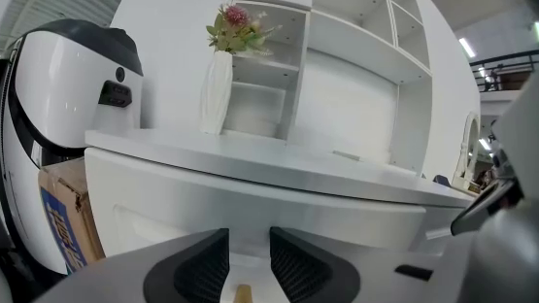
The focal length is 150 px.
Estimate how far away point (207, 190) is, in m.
0.102
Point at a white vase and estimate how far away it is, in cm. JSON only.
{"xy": [218, 83], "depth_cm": 32.2}
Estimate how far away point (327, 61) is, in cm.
61.6
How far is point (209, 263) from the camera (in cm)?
8.3
